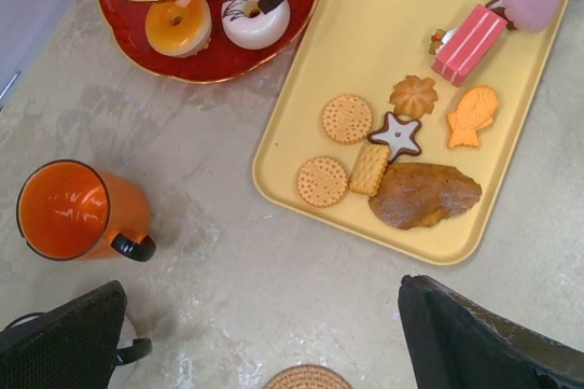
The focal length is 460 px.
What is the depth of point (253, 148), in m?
0.46
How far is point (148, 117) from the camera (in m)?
0.48
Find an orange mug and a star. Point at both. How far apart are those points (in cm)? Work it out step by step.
Orange mug: at (82, 205), depth ≈ 45.3 cm
Star: at (395, 134), depth ≈ 43.5 cm
Gap across the image ≈ 31.1 cm
Depth gap = 45.3 - 43.5 = 1.8 cm
Total distance = sqrt(gap across the image^2 + depth gap^2) = sqrt(31.1^2 + 1.8^2) = 31.2 cm
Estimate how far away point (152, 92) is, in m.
0.49
